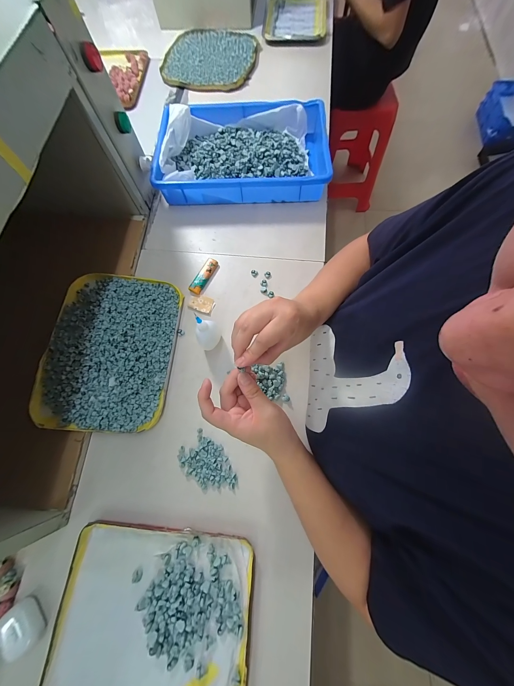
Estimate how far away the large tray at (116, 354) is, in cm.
40.9
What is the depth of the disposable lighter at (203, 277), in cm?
46.4
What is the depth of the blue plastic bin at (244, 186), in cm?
52.3
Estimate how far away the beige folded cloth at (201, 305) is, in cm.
44.9
